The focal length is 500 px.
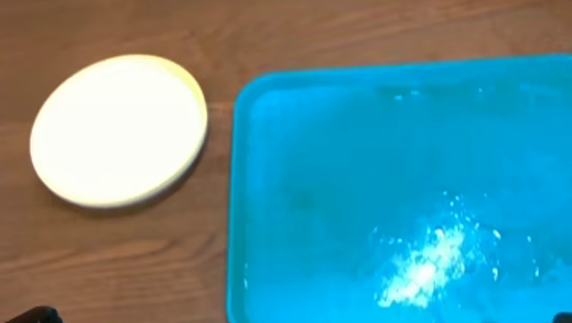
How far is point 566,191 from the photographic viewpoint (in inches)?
18.27

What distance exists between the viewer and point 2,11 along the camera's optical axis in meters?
0.69

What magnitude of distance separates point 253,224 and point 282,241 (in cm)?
3.3

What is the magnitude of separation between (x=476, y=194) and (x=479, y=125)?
8.3 cm

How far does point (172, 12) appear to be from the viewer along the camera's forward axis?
25.73 inches

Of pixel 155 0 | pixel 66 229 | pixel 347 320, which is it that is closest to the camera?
pixel 347 320

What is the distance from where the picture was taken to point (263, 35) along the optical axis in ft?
2.02

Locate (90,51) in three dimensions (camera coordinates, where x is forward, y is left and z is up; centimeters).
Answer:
(62.9, 24.6, 13.9)

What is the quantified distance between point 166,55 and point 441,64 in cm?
32.8

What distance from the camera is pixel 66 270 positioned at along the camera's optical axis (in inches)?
18.55

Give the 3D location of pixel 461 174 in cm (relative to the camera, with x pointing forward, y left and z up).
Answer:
(48.5, -17.5, -1.3)

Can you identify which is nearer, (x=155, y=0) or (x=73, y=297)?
(x=73, y=297)

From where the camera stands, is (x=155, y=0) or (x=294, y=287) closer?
(x=294, y=287)

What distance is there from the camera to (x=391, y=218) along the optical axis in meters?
0.47

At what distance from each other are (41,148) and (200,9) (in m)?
0.27

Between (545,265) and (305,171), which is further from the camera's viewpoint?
(305,171)

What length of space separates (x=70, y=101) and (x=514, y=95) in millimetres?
489

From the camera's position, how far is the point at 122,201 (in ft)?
1.58

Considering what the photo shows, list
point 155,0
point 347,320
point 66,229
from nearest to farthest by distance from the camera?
point 347,320
point 66,229
point 155,0

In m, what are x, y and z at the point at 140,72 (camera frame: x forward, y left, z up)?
(0.562, 0.163, 0.100)

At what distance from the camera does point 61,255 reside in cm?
48.0

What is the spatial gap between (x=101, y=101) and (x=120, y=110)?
27 mm

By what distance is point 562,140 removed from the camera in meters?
0.49
